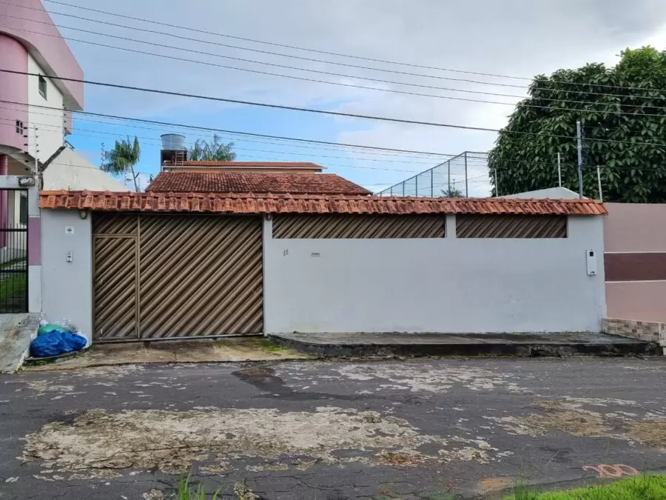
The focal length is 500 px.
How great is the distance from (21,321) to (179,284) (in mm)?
2675

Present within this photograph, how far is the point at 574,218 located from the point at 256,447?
987 centimetres

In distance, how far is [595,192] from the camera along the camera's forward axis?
65.7 feet

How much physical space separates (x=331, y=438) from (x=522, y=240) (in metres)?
8.27

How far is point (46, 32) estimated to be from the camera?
19.6 m

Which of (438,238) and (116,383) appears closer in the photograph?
(116,383)

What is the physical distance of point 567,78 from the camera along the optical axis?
70.6 ft

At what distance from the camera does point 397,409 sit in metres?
5.59

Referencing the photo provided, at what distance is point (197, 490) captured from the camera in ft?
11.5

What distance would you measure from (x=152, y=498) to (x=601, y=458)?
3655 mm

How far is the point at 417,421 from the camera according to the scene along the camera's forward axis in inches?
204

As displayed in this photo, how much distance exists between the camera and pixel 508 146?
891 inches

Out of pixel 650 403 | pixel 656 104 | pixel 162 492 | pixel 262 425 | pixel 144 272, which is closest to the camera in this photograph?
pixel 162 492

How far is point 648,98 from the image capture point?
19.5 metres

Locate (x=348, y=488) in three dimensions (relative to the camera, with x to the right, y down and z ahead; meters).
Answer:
(0.11, 1.71, 3.62)

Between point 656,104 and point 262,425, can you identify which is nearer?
point 262,425

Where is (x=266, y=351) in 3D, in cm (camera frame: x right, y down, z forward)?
(-117, 180, 891)

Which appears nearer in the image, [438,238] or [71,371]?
[71,371]

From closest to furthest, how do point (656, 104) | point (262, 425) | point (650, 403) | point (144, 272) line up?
point (262, 425) → point (650, 403) → point (144, 272) → point (656, 104)

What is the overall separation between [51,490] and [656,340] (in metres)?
10.9

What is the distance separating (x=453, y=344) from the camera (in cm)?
935

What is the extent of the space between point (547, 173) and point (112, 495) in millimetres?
20395

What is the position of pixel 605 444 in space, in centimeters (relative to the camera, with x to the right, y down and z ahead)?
(254, 181, 468)
